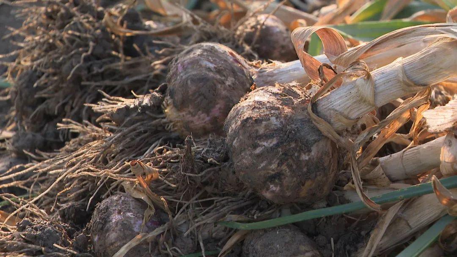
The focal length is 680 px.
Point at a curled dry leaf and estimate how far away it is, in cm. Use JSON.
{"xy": [336, 136], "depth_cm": 28.7}
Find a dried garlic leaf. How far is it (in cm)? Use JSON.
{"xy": [329, 48], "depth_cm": 32.2}
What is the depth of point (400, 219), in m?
0.296
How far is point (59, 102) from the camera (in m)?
0.423
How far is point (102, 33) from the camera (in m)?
0.423
